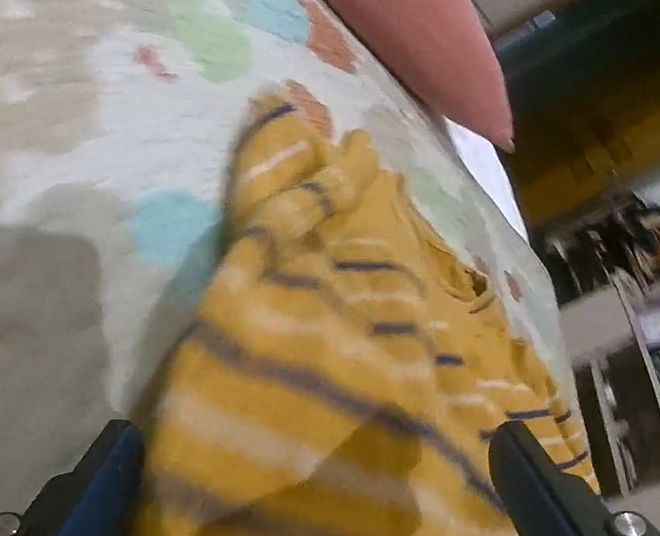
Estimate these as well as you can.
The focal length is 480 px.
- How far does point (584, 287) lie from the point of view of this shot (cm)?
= 224.9
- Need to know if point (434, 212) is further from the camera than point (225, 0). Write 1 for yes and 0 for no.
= 1
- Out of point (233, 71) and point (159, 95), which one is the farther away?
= point (233, 71)
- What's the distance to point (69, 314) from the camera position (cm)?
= 12.6
